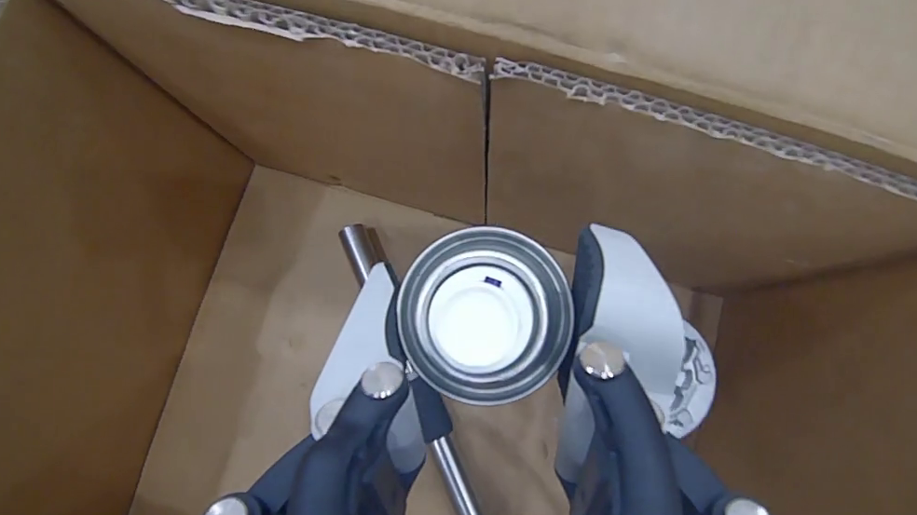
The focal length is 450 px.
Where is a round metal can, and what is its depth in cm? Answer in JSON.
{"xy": [485, 317], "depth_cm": 9.9}
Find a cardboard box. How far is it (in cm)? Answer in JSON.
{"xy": [780, 23], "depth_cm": 9.4}
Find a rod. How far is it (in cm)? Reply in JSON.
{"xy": [357, 238], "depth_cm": 24.4}
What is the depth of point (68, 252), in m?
0.16
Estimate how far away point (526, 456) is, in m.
0.23
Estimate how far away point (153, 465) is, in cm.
23.3
